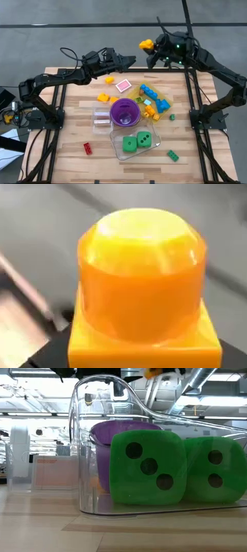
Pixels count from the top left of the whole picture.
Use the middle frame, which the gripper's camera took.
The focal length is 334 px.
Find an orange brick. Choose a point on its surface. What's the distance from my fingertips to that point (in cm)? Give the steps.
Where the fingertips would meet: pixel (135, 334), depth ~ 10.9 cm
Orange brick: pixel (145, 338), depth ~ 7.0 cm
Forward = object depth - fingertip depth = 7.0 - 10.9 = -3.9 cm
Right of the fingertips ~ -0.2 cm
Down from the fingertips ~ -0.6 cm
Straight-line distance = sqrt(forward**2 + right**2 + down**2) = sqrt((-3.9)**2 + (-0.2)**2 + (-0.6)**2) = 4.0 cm
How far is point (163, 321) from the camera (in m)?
0.069
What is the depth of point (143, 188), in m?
3.044
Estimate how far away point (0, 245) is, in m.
2.341
